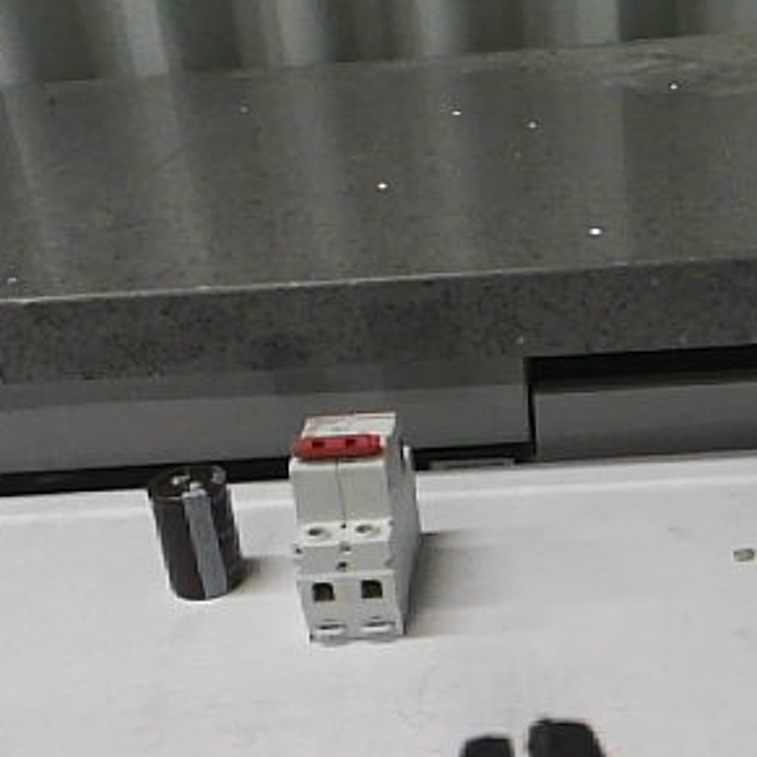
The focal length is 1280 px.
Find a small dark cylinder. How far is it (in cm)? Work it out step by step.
Pixel: (191, 495)
Endpoints: (182, 466), (210, 596)
Apparent span = √((210 − 182)² + (596 − 466)²) = 133 px
Physical span ≈ 5.1 cm
Distance = focal length × physical span ÷ apparent span = 1280 × 5.1 ÷ 133 = 49.1 cm
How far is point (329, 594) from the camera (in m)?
0.457
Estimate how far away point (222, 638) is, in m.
0.475
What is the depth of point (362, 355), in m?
0.547
